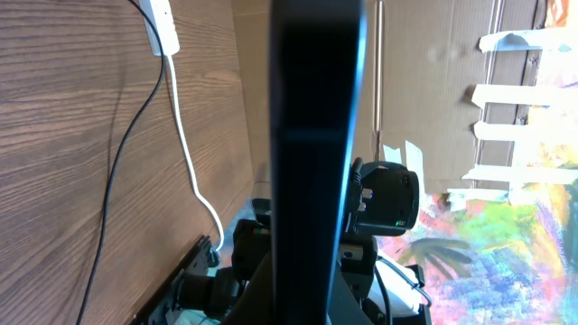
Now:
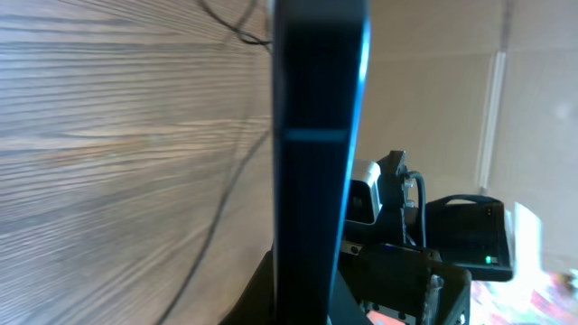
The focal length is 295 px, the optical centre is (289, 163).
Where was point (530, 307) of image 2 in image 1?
[419, 224]
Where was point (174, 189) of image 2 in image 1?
[32, 181]
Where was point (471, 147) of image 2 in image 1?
[364, 94]
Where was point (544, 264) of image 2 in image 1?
[427, 188]
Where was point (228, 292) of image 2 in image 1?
[137, 279]
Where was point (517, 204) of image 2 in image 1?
[406, 142]
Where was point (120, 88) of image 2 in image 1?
out of view
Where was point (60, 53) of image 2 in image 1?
out of view
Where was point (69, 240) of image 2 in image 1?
out of view
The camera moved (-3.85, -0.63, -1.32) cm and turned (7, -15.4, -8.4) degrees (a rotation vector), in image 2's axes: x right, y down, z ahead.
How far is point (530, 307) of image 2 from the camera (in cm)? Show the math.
Same point in image 1: (419, 224)
Lens distortion: small
Without the rotation = (419, 224) rotated by (-7, 15.4, 8.4) degrees = (521, 307)
Disparity in x = 521 - 530 = -9 px, too small to triangulate
Depth ≈ 87.5 cm
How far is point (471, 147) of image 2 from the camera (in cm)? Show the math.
Same point in image 1: (364, 94)
Lens distortion: small
Without the rotation = (364, 94) rotated by (-7, 15.4, 8.4) degrees = (462, 144)
Disparity in x = 462 - 471 = -9 px, too small to triangulate
Depth ≈ 85.8 cm
